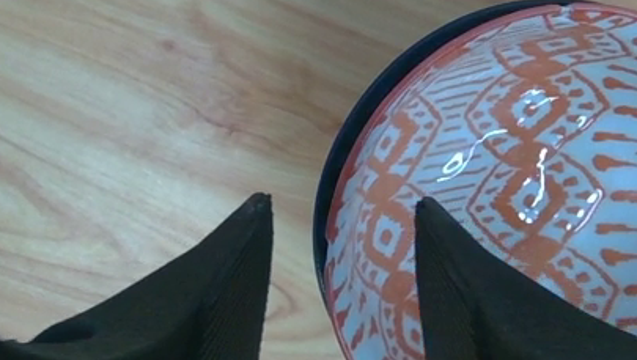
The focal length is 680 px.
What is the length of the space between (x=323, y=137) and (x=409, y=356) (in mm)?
86

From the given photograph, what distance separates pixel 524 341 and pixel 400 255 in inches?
3.50

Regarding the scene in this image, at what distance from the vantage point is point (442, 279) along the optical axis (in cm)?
9.8

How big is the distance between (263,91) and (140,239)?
6.4 centimetres

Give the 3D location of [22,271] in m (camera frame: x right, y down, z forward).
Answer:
(-0.097, 0.030, 0.230)

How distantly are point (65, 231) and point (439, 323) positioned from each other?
6.40 inches

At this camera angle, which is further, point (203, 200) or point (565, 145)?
point (203, 200)

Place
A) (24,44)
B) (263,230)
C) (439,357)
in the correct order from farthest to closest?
(24,44) > (263,230) > (439,357)

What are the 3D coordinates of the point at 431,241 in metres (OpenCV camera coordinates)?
(0.019, 0.010, 0.115)

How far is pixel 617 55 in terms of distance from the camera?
15.1 centimetres

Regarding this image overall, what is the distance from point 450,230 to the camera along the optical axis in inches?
4.58

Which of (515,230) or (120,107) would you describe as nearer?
(515,230)

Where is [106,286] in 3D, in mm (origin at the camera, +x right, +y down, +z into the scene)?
(-70, 35, 233)

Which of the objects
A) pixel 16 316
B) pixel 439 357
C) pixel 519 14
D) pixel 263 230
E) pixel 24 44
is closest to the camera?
pixel 439 357

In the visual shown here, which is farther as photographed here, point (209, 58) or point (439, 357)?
point (209, 58)

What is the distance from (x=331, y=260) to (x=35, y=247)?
117 millimetres

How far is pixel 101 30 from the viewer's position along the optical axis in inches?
8.34

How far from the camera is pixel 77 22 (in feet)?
0.692

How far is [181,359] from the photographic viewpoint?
66 millimetres

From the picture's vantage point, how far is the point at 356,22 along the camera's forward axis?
216 mm

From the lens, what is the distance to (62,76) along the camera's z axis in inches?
8.46

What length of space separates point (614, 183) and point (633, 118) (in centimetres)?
1.6

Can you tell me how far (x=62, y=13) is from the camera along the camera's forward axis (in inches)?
8.27
